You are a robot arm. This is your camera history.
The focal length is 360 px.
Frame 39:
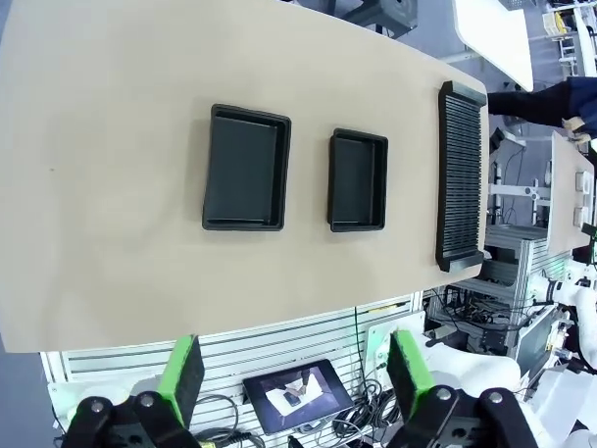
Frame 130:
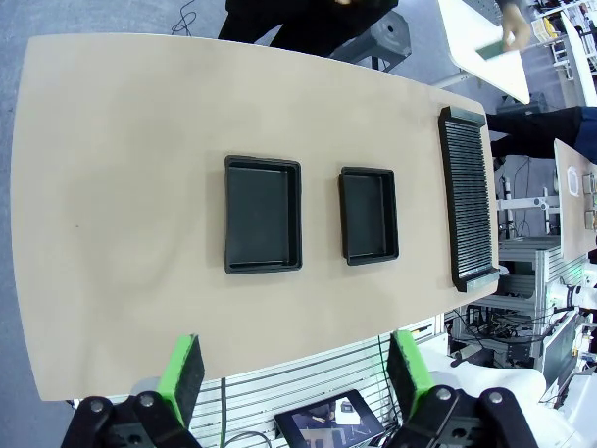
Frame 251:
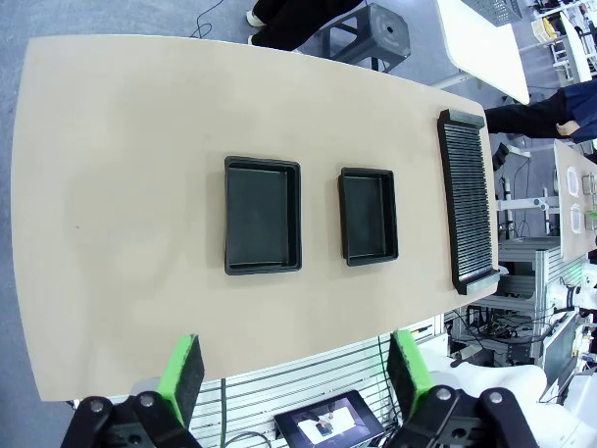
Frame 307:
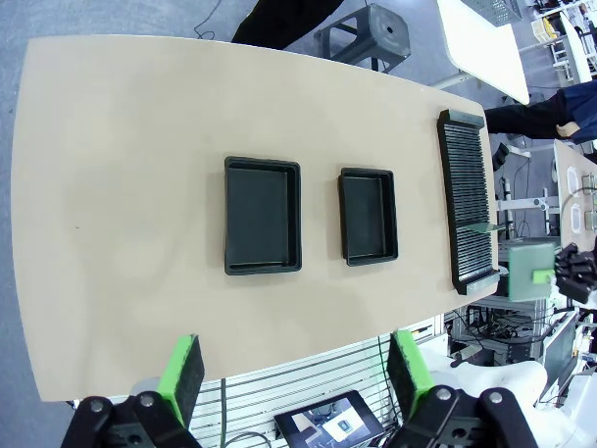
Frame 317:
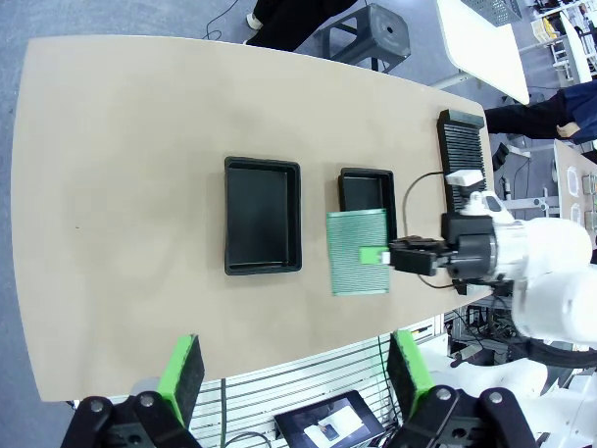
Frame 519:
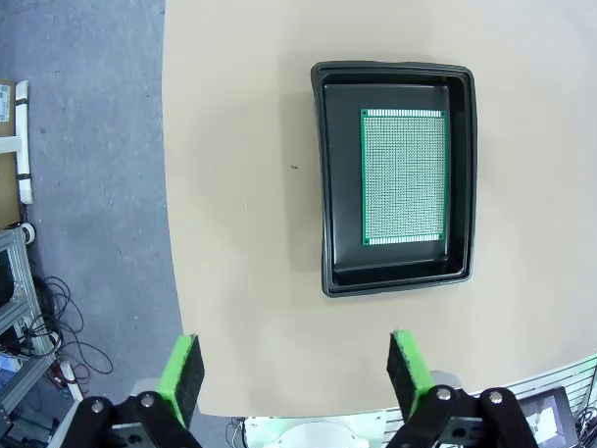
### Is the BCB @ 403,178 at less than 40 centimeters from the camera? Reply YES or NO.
YES

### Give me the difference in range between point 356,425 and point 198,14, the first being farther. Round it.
27 centimeters

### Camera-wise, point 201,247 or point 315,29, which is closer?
point 315,29

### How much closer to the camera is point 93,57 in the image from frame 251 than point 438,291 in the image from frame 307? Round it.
37 centimeters

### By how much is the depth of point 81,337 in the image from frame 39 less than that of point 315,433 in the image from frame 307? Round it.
28 centimeters

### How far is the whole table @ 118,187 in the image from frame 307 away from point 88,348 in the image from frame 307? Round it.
26 centimeters

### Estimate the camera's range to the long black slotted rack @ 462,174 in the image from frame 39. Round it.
86 centimeters

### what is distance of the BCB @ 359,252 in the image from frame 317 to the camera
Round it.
48 centimeters

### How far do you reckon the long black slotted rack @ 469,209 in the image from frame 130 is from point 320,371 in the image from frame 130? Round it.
58 centimeters

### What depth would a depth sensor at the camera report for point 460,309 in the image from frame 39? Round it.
210 centimeters

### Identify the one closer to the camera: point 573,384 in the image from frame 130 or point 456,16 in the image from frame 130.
point 456,16 in the image from frame 130

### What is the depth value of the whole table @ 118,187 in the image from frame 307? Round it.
49 centimeters

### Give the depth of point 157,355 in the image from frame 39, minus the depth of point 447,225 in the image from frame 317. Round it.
22 centimeters

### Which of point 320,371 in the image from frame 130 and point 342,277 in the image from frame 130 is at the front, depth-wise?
point 342,277 in the image from frame 130

